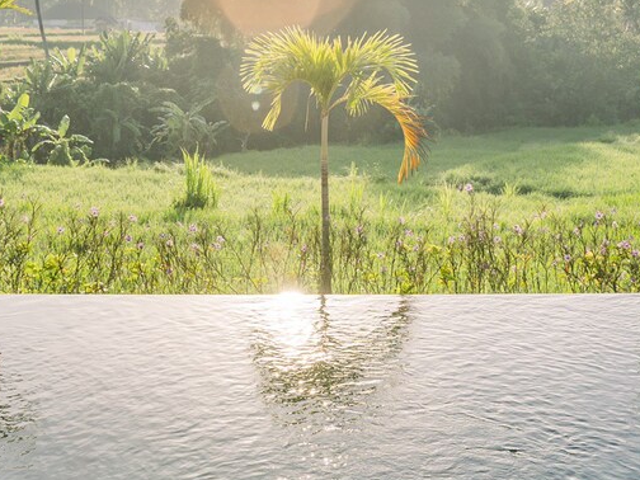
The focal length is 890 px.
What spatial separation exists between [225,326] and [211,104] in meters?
25.4

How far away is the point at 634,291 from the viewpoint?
7903mm

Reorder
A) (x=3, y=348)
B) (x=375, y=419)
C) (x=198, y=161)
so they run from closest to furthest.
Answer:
1. (x=375, y=419)
2. (x=3, y=348)
3. (x=198, y=161)

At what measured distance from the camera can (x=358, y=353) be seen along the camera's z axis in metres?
5.35

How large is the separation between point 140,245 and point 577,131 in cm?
2900

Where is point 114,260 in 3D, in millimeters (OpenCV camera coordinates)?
(-1876, 185, 8047)

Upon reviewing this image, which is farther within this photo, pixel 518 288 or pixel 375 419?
pixel 518 288

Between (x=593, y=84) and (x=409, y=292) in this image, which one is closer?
(x=409, y=292)

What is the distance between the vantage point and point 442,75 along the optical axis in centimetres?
3221

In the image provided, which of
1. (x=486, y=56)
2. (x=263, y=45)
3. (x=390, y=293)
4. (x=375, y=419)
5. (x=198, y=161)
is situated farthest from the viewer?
(x=486, y=56)

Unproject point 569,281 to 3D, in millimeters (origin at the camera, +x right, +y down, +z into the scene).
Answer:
(2184, 343, 8057)

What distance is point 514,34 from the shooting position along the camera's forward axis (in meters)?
36.5

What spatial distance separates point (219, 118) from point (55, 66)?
5.83 m

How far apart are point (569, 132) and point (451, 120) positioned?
4.54 m

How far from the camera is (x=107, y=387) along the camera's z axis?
15.1 ft

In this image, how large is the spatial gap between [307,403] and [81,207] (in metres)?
10.7

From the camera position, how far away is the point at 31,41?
238 ft

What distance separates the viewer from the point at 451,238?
8703mm

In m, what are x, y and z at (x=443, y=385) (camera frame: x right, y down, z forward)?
(0.64, 0.75, 4.81)

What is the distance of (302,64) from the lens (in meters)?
7.89

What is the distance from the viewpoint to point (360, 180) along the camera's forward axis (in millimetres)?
18662

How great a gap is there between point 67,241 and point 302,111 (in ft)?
71.3
